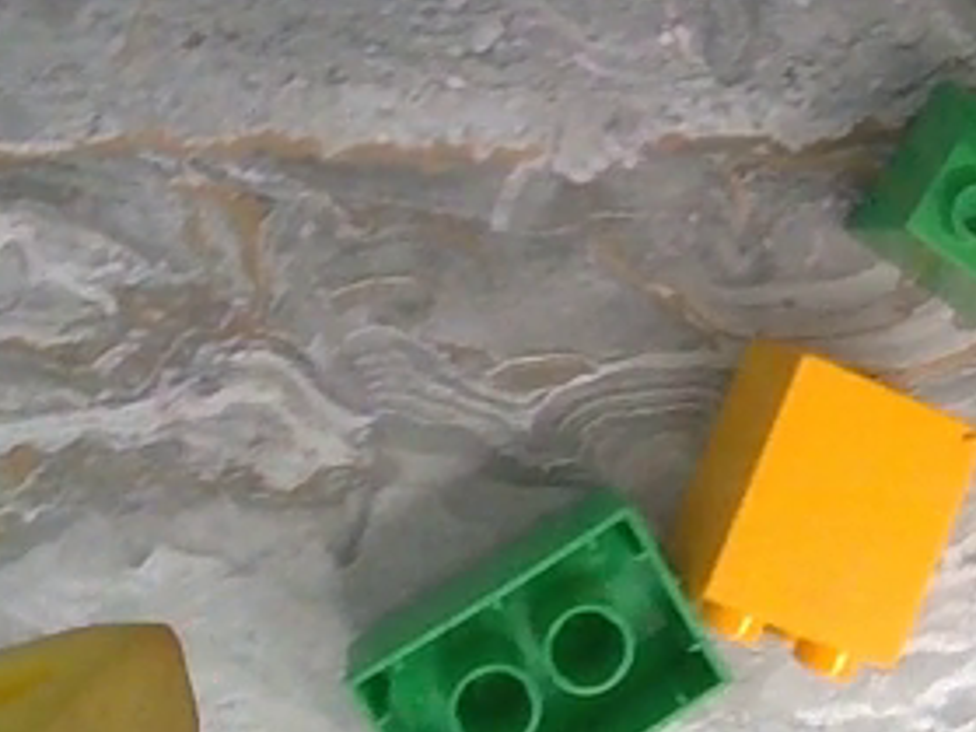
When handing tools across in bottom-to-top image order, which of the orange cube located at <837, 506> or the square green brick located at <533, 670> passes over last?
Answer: The orange cube
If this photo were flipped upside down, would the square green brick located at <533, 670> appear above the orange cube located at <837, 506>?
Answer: Yes
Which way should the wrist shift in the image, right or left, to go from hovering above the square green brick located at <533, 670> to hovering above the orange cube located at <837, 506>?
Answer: Right
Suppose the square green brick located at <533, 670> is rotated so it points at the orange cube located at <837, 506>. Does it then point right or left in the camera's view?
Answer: Right
